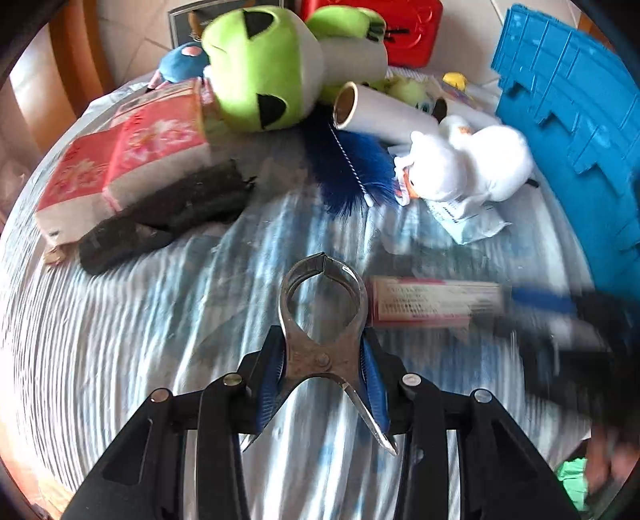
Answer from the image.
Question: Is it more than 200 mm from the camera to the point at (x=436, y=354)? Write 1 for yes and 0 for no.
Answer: 0

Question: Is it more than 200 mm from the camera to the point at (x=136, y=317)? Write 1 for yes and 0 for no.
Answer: 0

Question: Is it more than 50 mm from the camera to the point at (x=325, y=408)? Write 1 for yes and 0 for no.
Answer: 1

